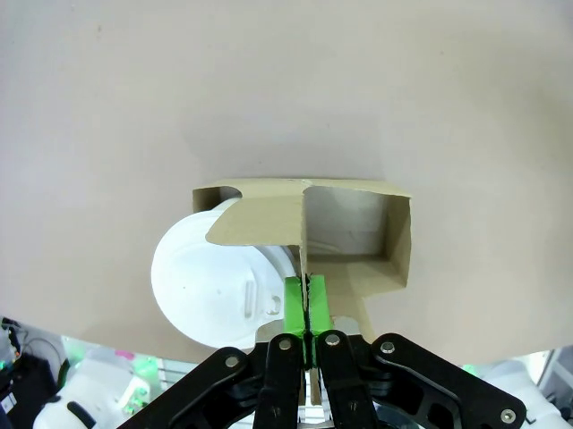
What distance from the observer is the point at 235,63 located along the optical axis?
0.325 metres

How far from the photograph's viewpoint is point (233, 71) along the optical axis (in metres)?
0.327

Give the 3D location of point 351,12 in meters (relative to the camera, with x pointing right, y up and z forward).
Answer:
(0.073, 0.233, 0.309)

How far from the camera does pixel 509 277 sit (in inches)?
13.94

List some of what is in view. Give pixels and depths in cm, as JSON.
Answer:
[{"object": "lidded cup", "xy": [210, 286], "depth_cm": 18.3}, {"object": "carrier", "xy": [397, 242], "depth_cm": 32.0}]

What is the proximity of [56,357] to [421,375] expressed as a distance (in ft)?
7.329

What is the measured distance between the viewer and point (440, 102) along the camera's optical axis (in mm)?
322

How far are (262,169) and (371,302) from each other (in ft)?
0.650

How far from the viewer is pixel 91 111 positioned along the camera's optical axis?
34.0 cm

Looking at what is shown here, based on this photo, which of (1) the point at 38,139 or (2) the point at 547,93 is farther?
(1) the point at 38,139

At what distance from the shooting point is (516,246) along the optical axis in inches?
13.63

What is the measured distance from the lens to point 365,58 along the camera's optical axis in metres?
0.319

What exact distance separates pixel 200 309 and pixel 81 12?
0.428 m

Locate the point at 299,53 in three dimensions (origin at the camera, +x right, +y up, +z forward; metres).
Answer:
(0.014, 0.180, 0.321)

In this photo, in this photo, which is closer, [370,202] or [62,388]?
[370,202]

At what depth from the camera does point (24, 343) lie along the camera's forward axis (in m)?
1.529

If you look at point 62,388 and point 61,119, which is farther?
point 62,388

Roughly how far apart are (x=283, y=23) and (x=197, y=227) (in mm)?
263
